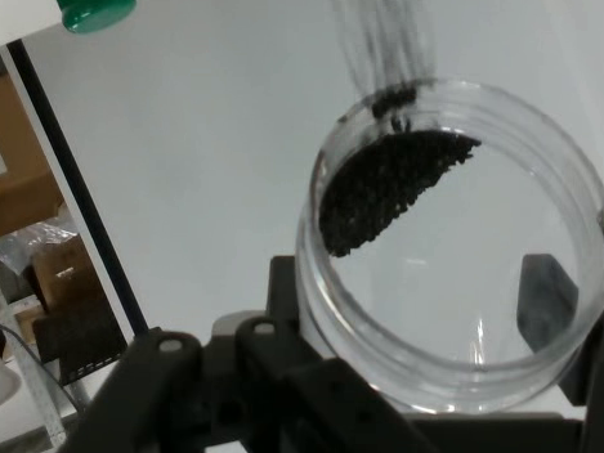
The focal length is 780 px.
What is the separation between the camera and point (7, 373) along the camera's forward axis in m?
2.12

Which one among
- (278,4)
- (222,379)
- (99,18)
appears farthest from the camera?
(278,4)

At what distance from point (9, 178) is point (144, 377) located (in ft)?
3.83

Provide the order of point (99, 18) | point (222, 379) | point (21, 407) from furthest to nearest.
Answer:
point (21, 407)
point (99, 18)
point (222, 379)

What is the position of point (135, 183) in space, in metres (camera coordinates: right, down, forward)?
(-0.206, -0.054, 0.965)

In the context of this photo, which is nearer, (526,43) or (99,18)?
(99,18)

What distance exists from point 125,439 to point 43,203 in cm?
116.7

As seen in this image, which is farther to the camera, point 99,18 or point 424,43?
point 424,43

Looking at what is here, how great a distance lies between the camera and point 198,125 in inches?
37.53

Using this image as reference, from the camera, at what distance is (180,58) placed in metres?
0.94

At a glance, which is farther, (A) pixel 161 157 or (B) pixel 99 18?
(A) pixel 161 157

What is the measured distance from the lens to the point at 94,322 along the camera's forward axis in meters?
1.56

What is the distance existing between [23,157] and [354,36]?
0.58 metres

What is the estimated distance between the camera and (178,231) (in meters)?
0.97

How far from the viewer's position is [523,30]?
0.92 meters

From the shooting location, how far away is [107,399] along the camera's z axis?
12.1 cm

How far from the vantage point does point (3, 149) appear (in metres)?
1.20

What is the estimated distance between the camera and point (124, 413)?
0.12 meters

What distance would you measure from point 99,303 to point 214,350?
148.0 cm

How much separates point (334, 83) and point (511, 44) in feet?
0.71

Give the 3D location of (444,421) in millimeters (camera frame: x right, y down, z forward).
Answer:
(21, 29, 119)

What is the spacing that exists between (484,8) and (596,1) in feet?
0.41

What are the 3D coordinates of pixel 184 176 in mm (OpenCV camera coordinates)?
(-146, -62, 963)
